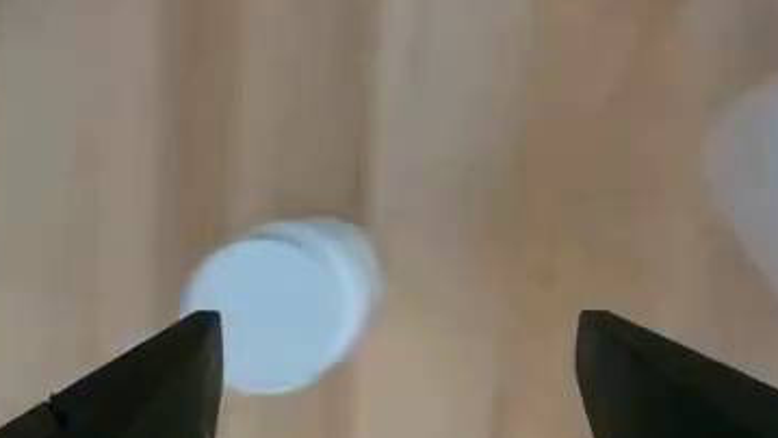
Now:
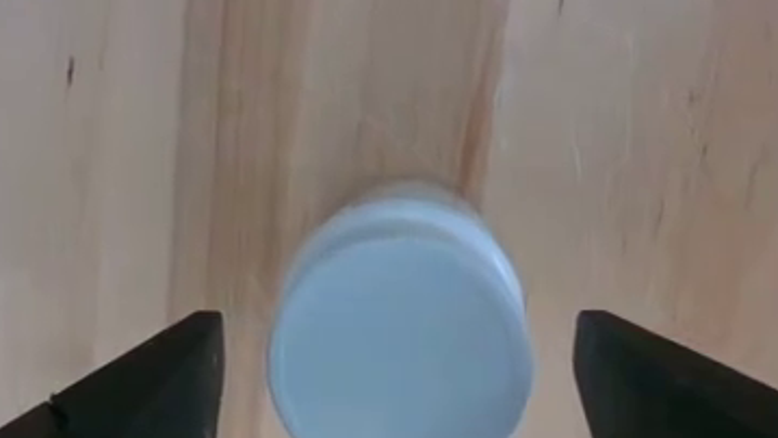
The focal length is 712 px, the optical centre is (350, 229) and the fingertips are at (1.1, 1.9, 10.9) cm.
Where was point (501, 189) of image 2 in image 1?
[383, 217]
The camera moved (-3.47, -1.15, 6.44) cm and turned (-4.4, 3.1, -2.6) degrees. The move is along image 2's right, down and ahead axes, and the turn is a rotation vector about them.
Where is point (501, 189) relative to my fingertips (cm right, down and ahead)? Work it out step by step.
Match in image 1: (383, 217)
Lens distortion: small
Corrected for the turn = (383, 217) rotated by (4.4, -3.1, 2.6) degrees = (346, 163)
Shift in x = 346 - 501 = -155 px
Pixels from centre = 346 - 350 = -4 px
Depth = (focal length × move right - pixels from centre × move ahead) / shift = (712 × (-3.47) - (-4) × 6.44) / (-155) = (-2470.64 - (-25.76)) / (-155) = -2444.88 / (-155) = 15.8 cm
Right of the camera = (x - centre x) × depth / focal length = (501 - 350) × 15.8 / 712 = 3.4 cm
Down from the camera = (y - centre y) × depth / focal length = (189 - 229) × 15.8 / 712 = -0.9 cm
Offset = (right, down, depth) - fingertips = (3.4, -0.9, 15.8) - (1.1, 1.9, 10.9) = (2.3, -2.8, 4.9) cm
If I closed now, would that point be between the fingertips? no
